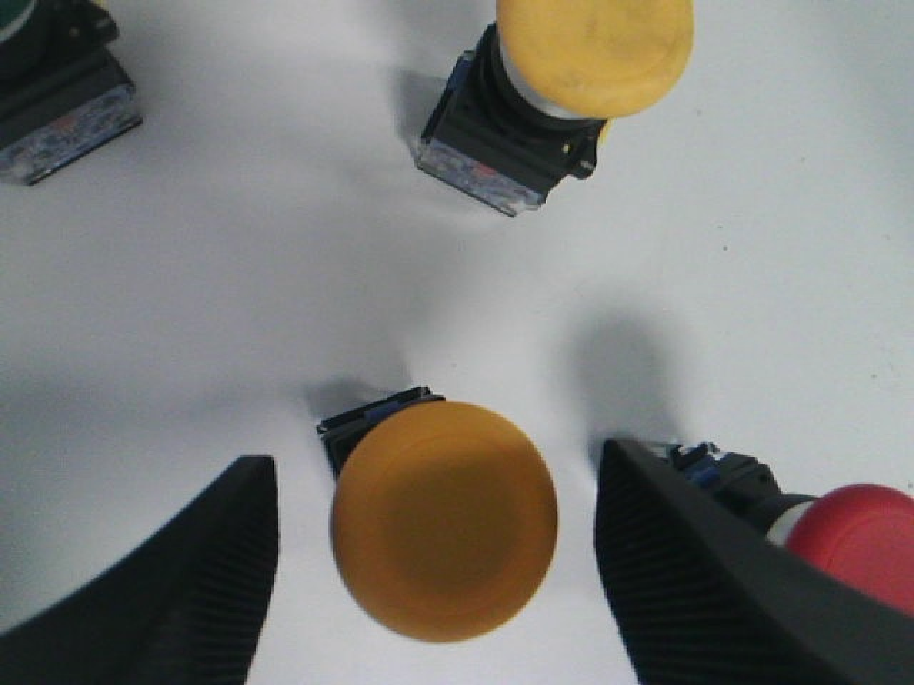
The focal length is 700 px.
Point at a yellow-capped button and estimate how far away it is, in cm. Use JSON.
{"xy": [601, 57], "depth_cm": 14.4}
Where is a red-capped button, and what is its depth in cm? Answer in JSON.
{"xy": [854, 534], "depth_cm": 14.8}
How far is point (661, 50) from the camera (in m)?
0.145
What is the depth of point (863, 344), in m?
0.241
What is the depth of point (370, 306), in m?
0.204
